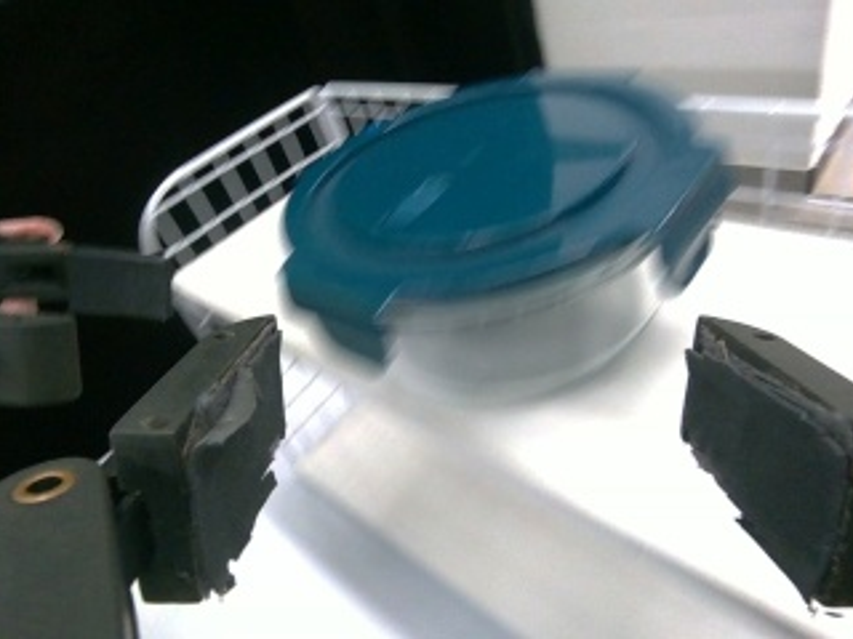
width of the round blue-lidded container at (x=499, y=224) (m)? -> 0.129
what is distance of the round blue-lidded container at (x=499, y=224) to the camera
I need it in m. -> 0.173
